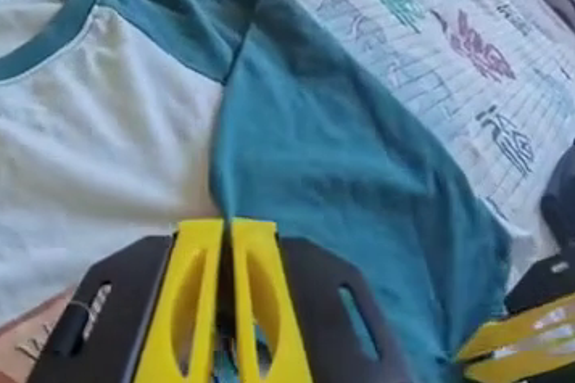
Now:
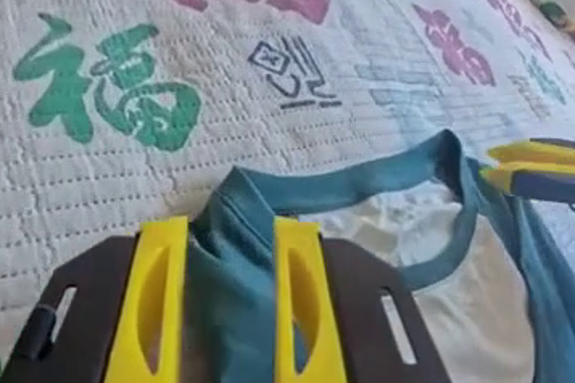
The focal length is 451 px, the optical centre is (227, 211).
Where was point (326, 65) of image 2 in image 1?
out of view
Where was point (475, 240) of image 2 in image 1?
[86, 38]
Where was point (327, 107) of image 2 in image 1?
out of view
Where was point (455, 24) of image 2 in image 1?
out of view
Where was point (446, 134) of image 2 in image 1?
out of view
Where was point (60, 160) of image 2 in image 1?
out of view
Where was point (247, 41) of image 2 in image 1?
out of view
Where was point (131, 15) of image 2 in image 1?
out of view
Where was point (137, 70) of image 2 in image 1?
out of view
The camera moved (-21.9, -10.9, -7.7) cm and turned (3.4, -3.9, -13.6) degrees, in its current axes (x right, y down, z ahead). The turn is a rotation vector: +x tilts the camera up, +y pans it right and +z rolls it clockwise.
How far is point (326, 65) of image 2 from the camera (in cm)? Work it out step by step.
In image 1: out of view, so can't triangulate
Depth by eye ≈ 33.2 cm
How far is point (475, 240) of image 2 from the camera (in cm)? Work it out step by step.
In image 1: (86, 38)
Lens distortion: too large to triangulate
Depth by eye ≈ 30.1 cm
